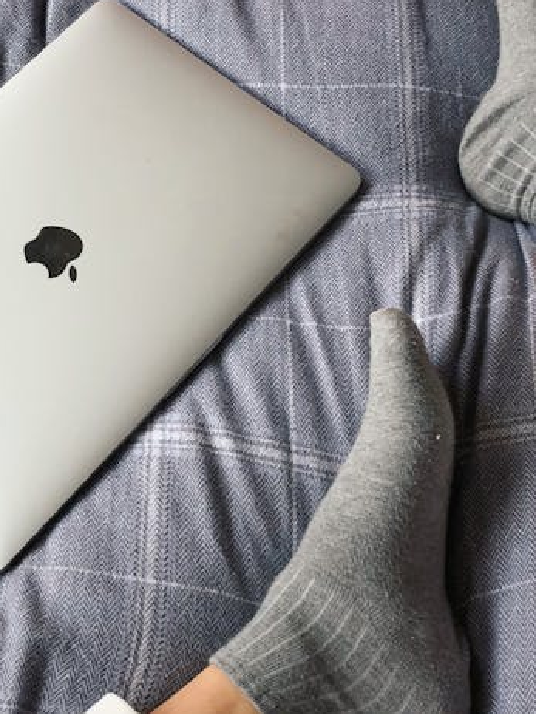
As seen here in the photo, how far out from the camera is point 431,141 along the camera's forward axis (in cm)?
96

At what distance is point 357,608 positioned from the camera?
791 mm

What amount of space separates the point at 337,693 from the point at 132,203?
0.35m

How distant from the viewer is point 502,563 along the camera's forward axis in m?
0.81

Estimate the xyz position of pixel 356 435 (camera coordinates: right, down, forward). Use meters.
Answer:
(0.06, 0.05, 0.85)

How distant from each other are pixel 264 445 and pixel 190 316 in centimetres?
10

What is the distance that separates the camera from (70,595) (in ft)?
2.59

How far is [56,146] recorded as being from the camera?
895mm

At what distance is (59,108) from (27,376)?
0.70 feet

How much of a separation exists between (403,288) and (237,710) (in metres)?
0.31

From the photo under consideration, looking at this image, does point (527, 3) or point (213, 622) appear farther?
point (527, 3)

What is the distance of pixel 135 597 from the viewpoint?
0.79 m

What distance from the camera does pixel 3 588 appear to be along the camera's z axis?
2.62ft

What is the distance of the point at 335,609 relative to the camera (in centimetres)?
79

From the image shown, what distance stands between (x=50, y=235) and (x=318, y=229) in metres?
0.19

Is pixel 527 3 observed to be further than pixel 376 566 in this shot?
Yes

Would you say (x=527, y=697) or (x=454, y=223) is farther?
(x=454, y=223)

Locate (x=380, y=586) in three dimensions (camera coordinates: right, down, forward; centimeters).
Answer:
(7, 14, 79)

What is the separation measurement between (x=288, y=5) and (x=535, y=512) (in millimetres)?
451

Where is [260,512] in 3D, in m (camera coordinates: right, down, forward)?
(-0.01, 0.10, 0.83)

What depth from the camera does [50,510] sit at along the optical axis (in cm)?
80
